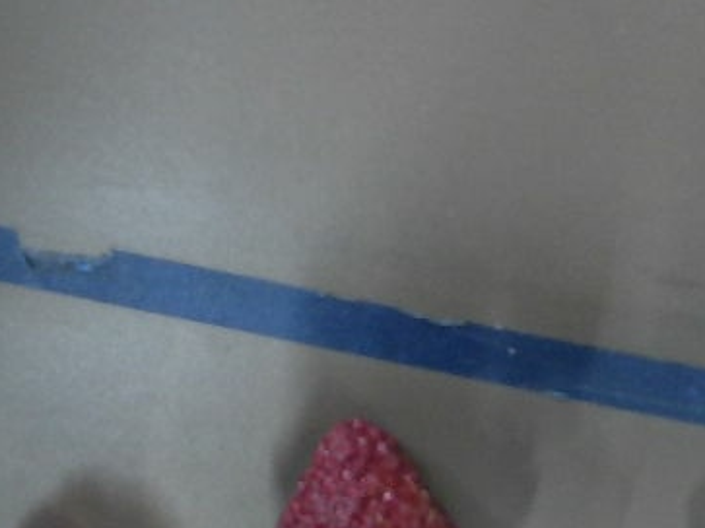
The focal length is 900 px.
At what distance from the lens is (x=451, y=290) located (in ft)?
0.472

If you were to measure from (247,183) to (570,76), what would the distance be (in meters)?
0.052

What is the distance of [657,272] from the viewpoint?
0.139m

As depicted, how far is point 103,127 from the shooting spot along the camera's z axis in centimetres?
14.2

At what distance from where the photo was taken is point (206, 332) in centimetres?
15.2

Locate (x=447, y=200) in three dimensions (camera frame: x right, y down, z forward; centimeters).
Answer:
(1.5, -1.0, 13.9)

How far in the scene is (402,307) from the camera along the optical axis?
14.6 cm

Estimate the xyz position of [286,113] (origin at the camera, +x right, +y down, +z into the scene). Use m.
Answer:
(-0.010, -0.023, 0.138)

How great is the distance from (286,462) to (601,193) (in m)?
0.071

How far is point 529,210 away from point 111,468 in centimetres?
8.7

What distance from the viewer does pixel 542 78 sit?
0.433ft

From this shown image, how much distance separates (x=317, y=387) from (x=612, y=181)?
5.9cm

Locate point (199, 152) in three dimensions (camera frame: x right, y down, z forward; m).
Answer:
(-0.024, -0.017, 0.142)

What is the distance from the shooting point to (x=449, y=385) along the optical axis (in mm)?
149

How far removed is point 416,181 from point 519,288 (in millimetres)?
24

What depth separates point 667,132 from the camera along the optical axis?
13.2 centimetres

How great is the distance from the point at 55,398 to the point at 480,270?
78mm

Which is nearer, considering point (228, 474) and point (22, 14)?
point (22, 14)

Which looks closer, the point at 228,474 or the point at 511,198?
the point at 511,198

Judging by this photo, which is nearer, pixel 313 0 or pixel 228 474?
pixel 313 0

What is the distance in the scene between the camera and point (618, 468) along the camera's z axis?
150 mm
